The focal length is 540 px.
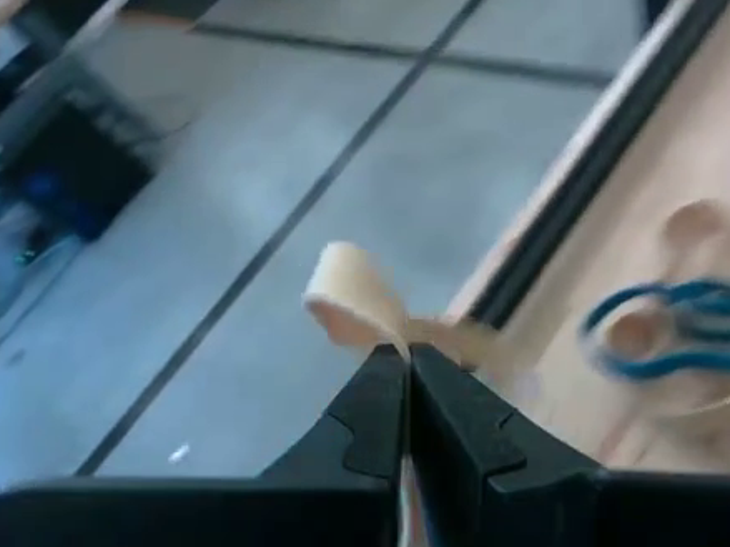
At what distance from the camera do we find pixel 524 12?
2036 mm

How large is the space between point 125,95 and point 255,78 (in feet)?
4.017

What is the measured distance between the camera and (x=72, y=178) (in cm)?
239.8

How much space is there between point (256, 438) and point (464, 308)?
1.286m

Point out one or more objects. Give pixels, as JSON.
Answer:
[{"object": "tan rubber band", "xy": [358, 295]}]

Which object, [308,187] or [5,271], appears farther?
[5,271]

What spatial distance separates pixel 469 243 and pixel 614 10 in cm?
99.7

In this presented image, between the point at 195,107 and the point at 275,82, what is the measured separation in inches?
21.35

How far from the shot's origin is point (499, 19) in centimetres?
208.9

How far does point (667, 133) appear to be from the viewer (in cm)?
38.6

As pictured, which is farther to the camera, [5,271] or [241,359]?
[5,271]

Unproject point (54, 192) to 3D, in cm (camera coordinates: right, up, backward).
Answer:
(-138.1, 36.1, -235.7)

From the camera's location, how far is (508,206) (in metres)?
1.555

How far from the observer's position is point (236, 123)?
8.451ft

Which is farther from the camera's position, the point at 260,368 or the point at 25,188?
the point at 25,188

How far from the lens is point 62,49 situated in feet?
8.644

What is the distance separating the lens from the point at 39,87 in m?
2.356

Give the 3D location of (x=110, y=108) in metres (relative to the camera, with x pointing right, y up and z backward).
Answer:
(-1.278, 0.825, -2.675)
